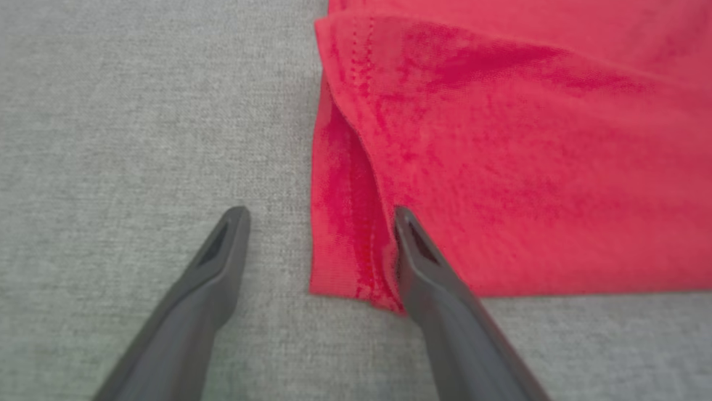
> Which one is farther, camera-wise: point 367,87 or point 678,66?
point 678,66
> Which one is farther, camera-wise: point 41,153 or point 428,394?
point 41,153
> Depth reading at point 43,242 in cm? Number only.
9.8
